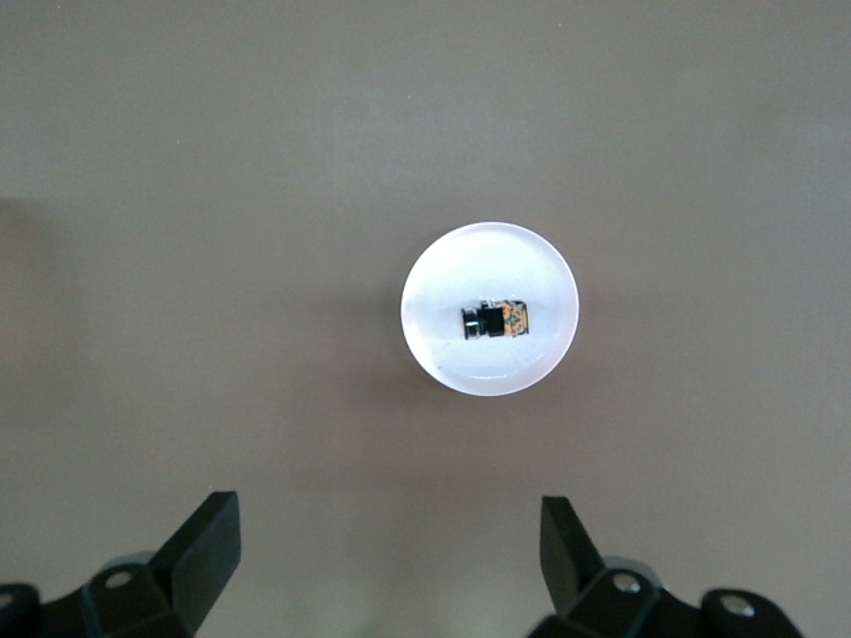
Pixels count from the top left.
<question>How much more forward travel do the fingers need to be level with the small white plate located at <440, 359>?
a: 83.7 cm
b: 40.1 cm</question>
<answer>b</answer>
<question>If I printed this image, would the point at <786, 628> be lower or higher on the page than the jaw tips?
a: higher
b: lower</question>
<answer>b</answer>
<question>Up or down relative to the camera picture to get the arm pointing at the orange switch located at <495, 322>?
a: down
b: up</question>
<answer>b</answer>
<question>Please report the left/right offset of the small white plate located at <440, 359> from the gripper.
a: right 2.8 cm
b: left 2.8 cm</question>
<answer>a</answer>
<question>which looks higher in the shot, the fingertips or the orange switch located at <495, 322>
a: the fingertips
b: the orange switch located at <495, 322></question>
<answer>b</answer>
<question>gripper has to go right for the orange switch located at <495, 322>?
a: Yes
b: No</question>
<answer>a</answer>
